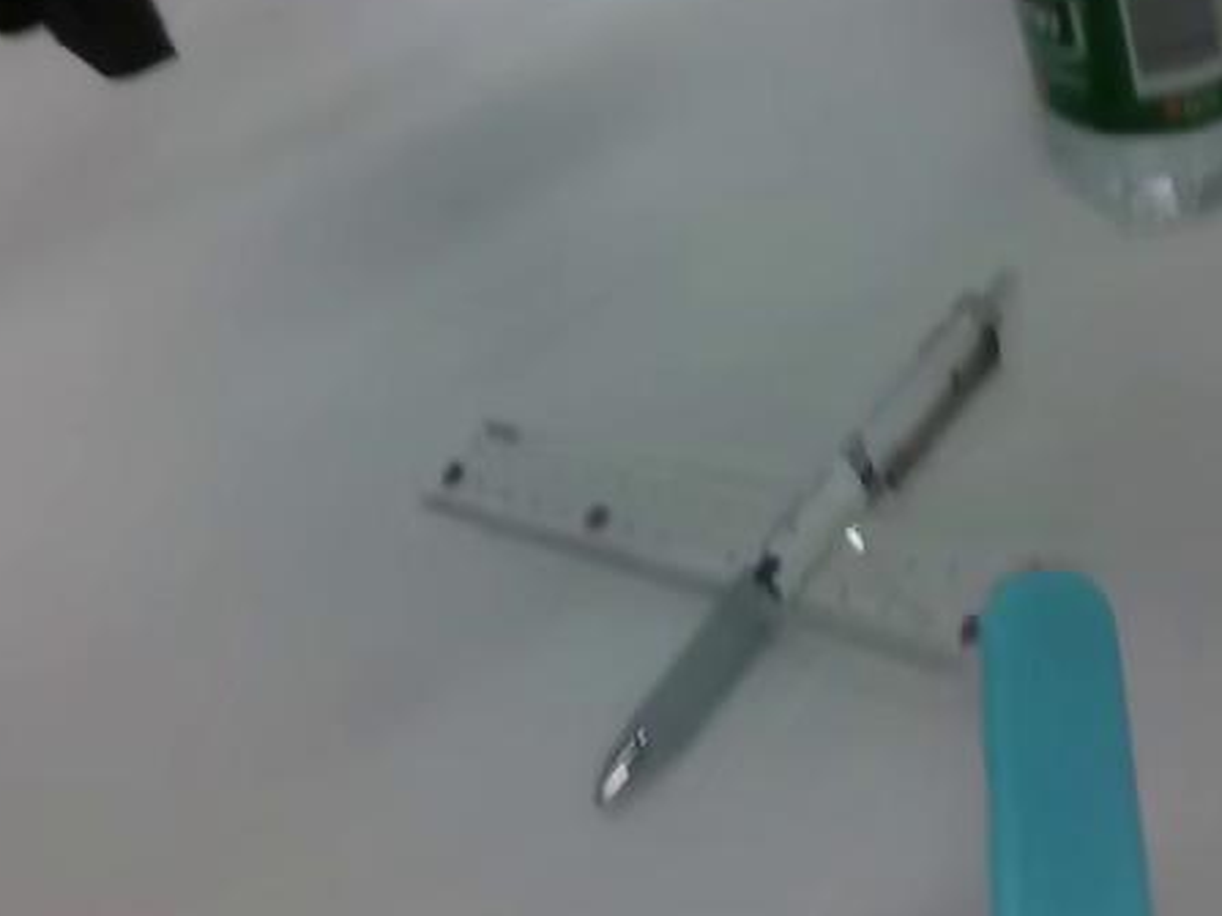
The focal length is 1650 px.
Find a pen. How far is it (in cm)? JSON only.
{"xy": [958, 359], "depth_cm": 36.3}
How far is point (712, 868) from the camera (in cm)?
31.4
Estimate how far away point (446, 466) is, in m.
0.407
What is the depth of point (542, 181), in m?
0.467
